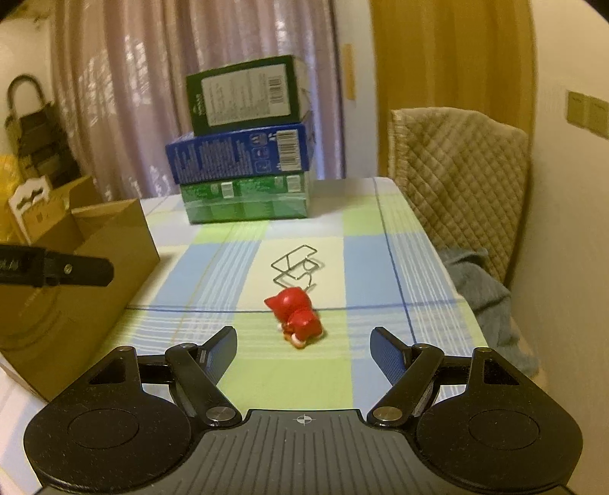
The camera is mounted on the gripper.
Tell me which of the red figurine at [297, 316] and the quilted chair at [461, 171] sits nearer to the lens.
The red figurine is the nearer one.
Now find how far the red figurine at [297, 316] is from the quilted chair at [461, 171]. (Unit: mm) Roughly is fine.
Straight line: 587 millimeters.
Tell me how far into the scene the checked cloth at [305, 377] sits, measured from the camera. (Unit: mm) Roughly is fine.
Depth: 284 millimeters.
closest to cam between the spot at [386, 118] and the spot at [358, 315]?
The spot at [358, 315] is closer.
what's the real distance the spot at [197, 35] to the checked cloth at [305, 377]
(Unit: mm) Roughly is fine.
Just about 1613 millimeters.
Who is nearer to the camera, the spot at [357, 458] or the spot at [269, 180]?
The spot at [357, 458] is closer.
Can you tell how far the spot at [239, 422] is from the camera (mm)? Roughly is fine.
Approximately 56 millimeters.
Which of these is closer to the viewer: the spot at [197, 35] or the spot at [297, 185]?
Going with the spot at [297, 185].
